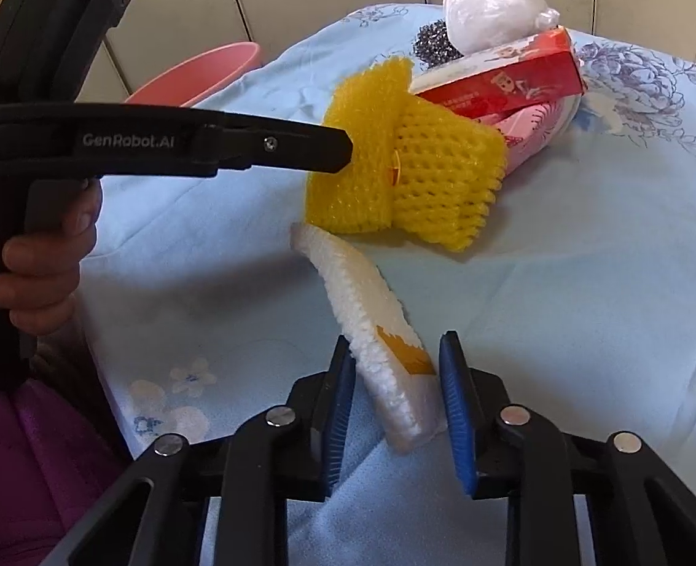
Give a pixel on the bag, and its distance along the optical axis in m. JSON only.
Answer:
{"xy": [492, 2], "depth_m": 0.144}

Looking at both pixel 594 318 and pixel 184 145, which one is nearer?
pixel 184 145

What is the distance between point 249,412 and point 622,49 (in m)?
0.361

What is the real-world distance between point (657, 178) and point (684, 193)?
19 mm

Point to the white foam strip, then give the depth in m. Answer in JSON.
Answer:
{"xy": [371, 327], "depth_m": 0.113}

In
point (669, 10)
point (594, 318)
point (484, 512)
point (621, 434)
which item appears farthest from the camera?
point (669, 10)

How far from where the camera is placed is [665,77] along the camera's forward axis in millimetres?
186

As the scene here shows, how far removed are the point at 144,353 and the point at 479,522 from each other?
0.517 feet

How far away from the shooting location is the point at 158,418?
13.9cm

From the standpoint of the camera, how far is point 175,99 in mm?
466

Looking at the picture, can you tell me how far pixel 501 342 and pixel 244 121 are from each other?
0.391 feet

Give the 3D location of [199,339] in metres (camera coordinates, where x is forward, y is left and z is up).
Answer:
(0.161, 0.068, -0.026)

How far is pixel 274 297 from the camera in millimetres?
167

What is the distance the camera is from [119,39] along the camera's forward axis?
2.189 feet

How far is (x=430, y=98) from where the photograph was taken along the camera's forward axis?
163 mm

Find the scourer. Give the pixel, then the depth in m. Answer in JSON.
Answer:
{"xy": [434, 41], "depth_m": 0.212}

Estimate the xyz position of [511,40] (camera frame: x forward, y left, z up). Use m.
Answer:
(0.150, -0.080, 0.123)

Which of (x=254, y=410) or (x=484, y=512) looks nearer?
(x=484, y=512)

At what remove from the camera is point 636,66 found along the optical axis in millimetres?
201

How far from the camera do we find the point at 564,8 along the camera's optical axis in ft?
1.837
